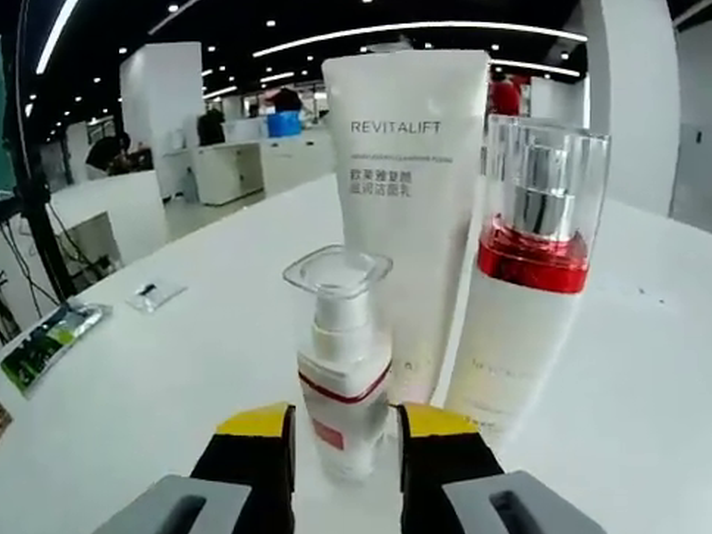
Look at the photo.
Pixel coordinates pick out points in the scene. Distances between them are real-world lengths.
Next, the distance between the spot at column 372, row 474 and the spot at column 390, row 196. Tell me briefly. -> Best guess: 0.137 metres.
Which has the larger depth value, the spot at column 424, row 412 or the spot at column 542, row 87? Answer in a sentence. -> The spot at column 542, row 87 is the farther one.
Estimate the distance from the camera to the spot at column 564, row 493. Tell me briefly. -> 0.105 metres from the camera.
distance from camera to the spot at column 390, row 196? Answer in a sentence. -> The depth is 0.100 metres.
